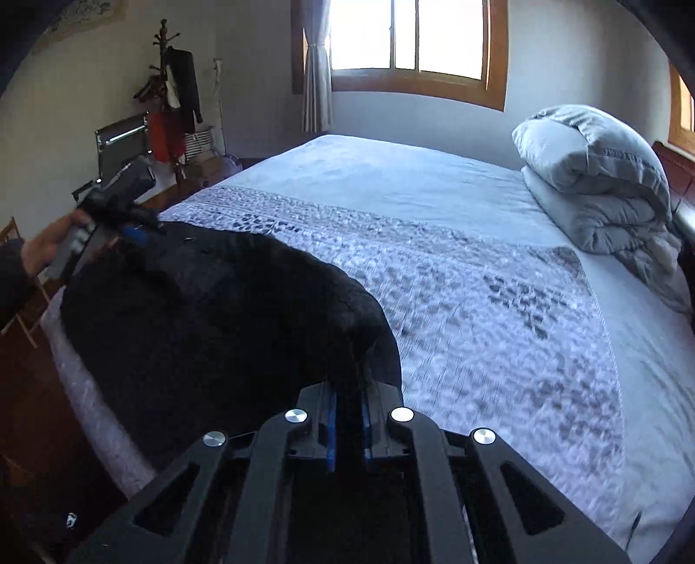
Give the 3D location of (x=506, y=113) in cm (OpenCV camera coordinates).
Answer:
(111.4, -127.3, 128.6)

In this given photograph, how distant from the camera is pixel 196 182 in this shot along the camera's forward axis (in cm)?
205.8

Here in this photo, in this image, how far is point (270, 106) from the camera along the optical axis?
1.936 m

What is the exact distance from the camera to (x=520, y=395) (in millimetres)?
274

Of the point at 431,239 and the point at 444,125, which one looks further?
the point at 444,125

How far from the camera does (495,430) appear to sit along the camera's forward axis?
9.59 inches

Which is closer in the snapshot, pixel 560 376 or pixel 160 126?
pixel 560 376

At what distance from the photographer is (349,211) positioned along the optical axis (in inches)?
27.56

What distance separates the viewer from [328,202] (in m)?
0.752

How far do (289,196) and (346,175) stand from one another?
0.273m

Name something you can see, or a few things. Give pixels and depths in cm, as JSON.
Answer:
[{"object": "quilted bed", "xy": [499, 304], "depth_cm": 41.1}]

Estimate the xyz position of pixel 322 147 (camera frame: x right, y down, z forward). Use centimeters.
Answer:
(-13.0, -76.5, 123.0)

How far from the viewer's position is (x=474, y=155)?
5.160ft

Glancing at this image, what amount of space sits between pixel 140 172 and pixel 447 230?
65.3 cm

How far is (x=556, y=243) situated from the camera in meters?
0.579

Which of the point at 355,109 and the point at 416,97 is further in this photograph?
the point at 355,109

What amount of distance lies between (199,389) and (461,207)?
0.804 meters

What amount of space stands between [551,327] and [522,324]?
0.064 meters
